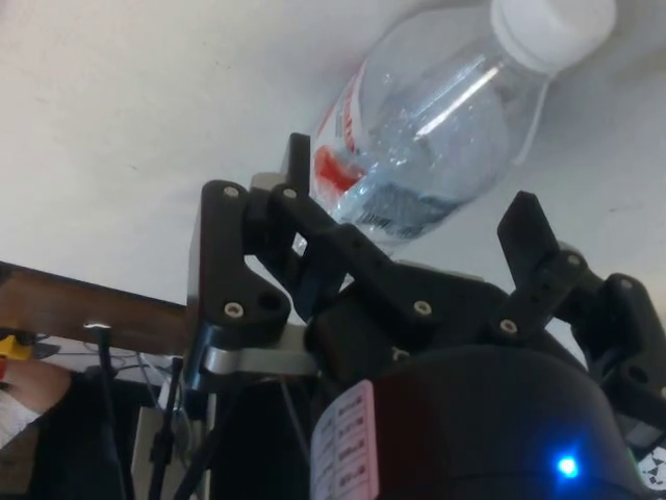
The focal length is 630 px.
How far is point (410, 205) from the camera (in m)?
0.239
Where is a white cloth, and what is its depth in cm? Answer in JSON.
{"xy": [17, 417], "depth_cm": 180.2}
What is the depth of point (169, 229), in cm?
46.5
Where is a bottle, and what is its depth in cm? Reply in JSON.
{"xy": [438, 111], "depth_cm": 20.5}
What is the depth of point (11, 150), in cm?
36.5
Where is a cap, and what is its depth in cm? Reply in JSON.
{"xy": [548, 35], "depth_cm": 17.1}
